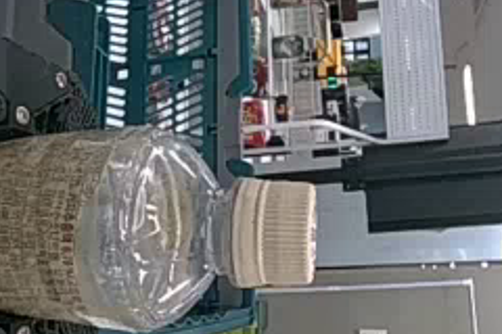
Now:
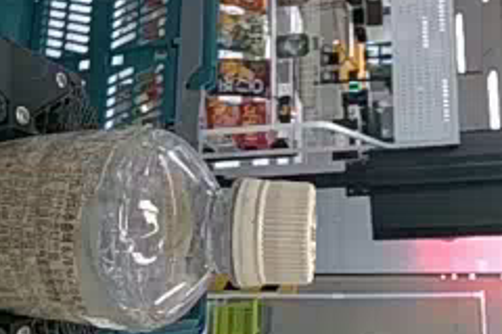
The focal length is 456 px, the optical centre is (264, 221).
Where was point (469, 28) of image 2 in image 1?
[445, 24]
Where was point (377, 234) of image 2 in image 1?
[372, 228]
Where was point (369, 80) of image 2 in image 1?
[346, 76]
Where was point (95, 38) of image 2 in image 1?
[132, 49]
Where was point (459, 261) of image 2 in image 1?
[442, 252]
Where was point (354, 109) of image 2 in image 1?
[332, 105]
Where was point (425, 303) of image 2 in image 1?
[416, 292]
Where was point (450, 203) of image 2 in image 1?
[442, 195]
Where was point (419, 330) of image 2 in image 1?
[411, 319]
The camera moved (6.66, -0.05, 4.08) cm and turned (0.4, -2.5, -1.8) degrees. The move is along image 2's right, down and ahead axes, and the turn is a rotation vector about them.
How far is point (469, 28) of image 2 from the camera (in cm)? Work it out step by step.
Match in image 1: (445, 24)
Lens distortion: small
With the camera's turn undone = (445, 24) rotated by (-0.4, 2.5, 1.8) degrees = (474, 30)
Shift in x = 474 - 469 = 5 px, too small to triangulate
Estimated depth ≈ 648.9 cm
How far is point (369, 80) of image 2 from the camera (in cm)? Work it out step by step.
Match in image 1: (346, 76)
Lens distortion: small
With the camera's turn undone = (346, 76) rotated by (-0.4, 2.5, 1.8) degrees = (371, 81)
Shift in x = 371 - 369 = 2 px, too small to triangulate
Estimated depth ≈ 777.1 cm
